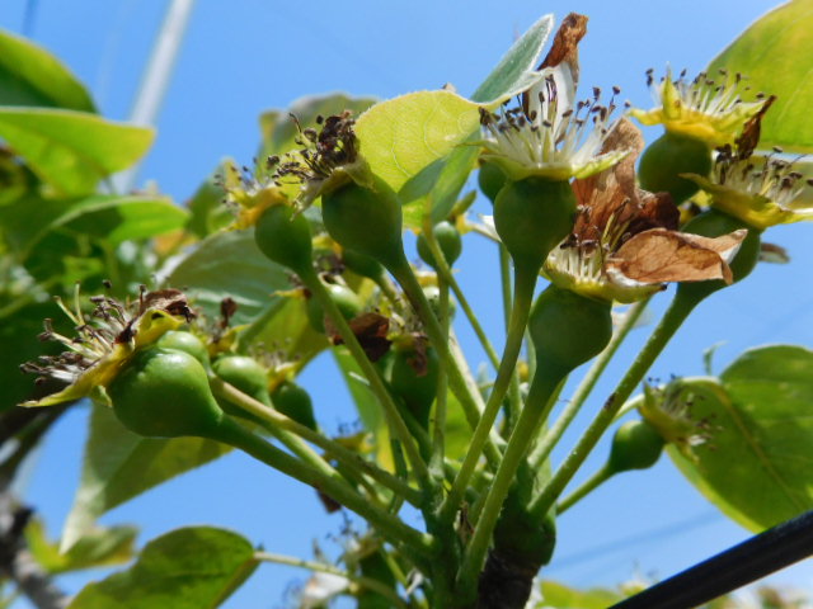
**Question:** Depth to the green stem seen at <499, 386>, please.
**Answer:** about 0.169m

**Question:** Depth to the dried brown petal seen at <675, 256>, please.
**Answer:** about 0.157m

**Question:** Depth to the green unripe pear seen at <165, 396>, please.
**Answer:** about 0.173m

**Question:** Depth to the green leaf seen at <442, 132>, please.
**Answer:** about 0.171m

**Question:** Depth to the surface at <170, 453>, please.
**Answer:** about 0.244m

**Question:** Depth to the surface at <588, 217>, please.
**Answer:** about 0.171m

